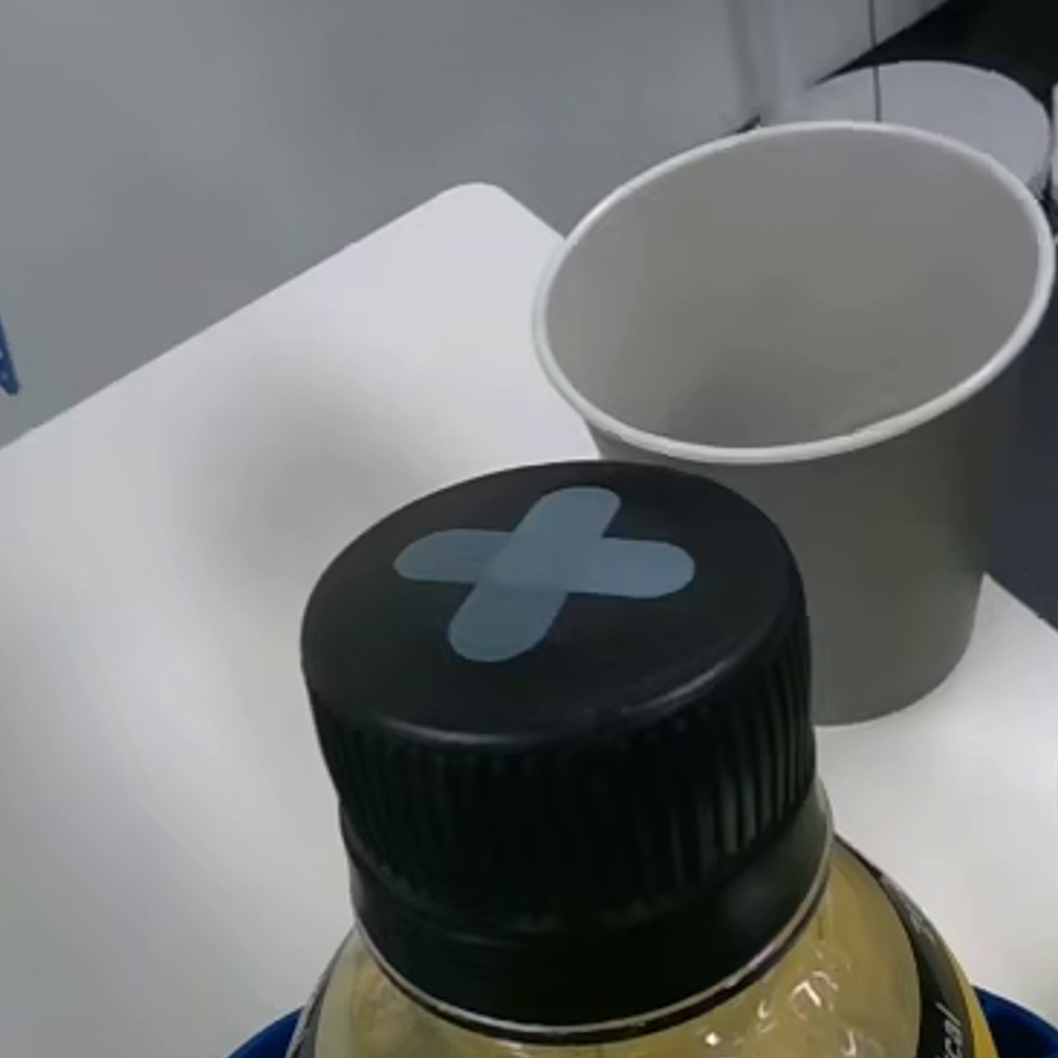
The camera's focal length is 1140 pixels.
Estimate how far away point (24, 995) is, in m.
0.59
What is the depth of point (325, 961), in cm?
57.7
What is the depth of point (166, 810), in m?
0.65
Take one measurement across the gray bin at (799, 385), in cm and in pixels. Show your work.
Real span: about 22.1 cm
Edges: (682, 155), (987, 533)
Apparent span = sqrt((987 - 682)^2 + (533 - 155)^2) = 486 px
